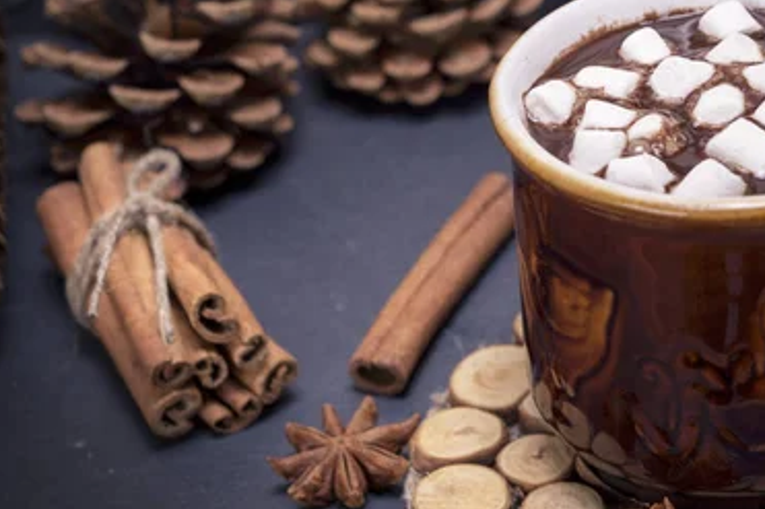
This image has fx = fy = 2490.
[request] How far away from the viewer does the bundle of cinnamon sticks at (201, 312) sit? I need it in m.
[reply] 0.534 meters
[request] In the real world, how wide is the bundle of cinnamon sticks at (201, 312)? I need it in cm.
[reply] 3.0 centimeters
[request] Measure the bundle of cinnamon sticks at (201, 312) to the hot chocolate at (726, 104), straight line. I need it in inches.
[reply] 5.1 inches
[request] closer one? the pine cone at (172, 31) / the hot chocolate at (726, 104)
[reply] The hot chocolate
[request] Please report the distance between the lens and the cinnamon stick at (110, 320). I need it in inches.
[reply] 21.6 inches
